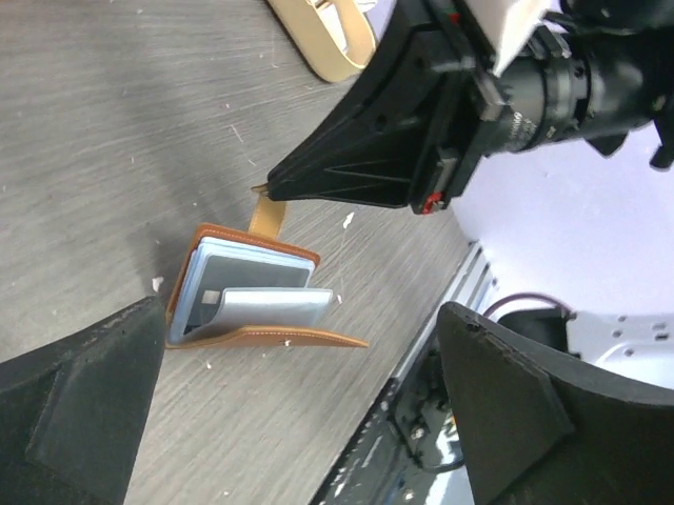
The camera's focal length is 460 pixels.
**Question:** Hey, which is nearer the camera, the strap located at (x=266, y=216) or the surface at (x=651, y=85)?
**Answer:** the surface at (x=651, y=85)

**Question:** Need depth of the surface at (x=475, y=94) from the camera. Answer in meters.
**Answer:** approx. 0.190 m

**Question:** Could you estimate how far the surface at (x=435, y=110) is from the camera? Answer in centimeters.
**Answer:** approx. 20.5 cm

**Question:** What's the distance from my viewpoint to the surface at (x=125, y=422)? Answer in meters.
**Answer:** approx. 0.112 m

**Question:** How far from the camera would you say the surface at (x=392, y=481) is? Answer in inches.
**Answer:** approx. 15.9 in

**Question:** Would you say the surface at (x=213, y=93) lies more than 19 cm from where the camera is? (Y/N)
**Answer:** Y

